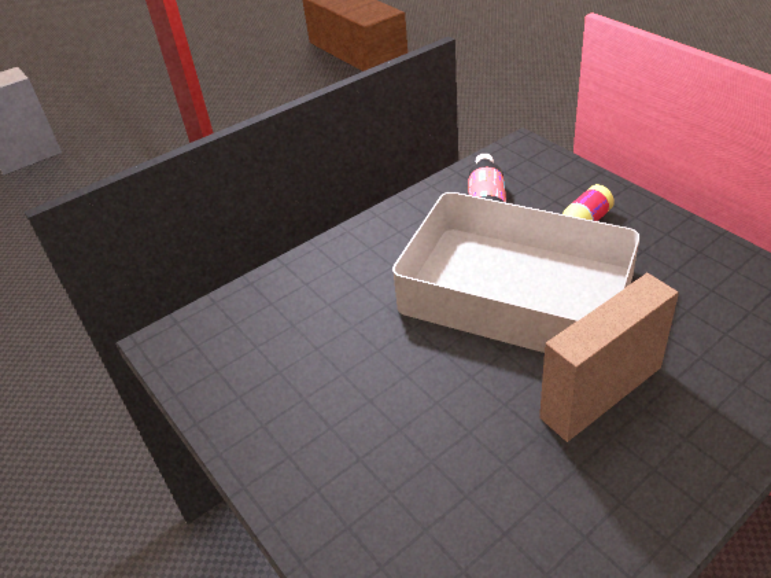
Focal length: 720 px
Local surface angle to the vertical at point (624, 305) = 90 deg
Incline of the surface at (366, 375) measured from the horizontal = 0 deg
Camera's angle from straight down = 47 deg
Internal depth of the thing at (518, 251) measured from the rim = 72 millimeters
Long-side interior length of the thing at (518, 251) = 296 millimeters
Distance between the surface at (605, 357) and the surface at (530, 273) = 288 millimeters
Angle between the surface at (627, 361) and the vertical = 0 deg
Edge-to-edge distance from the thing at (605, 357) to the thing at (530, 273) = 6 millimeters
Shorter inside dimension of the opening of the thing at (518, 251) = 198 millimeters
